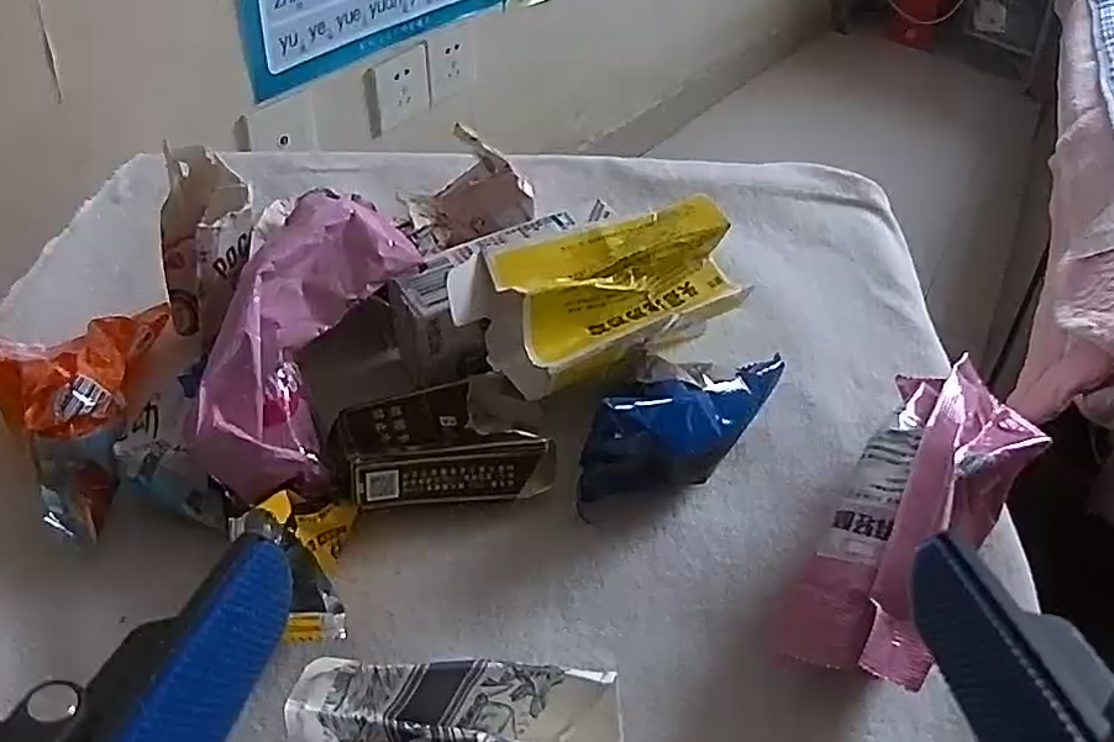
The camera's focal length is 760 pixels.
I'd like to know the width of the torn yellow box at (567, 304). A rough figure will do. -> 6 cm
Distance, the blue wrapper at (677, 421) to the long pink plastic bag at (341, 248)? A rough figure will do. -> 15 cm
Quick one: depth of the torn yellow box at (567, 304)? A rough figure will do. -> 29 cm
